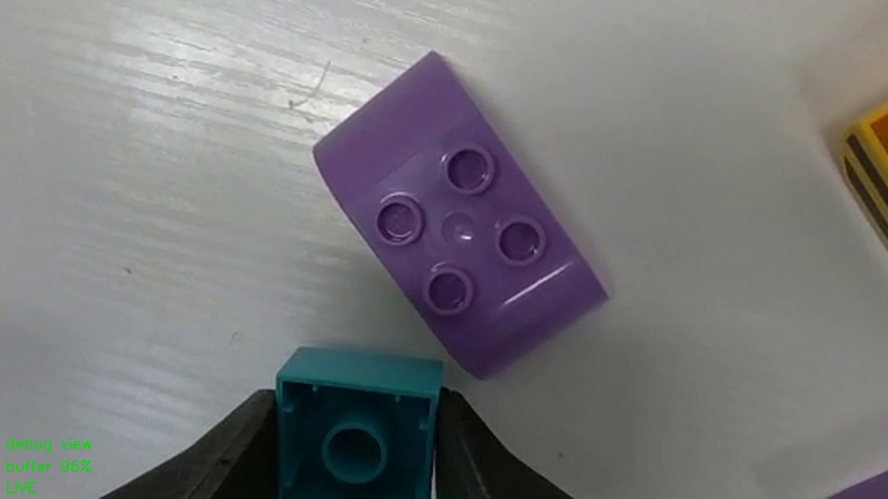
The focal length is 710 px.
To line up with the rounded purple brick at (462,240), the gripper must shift right.
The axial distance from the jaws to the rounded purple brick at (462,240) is 0.6 inches.
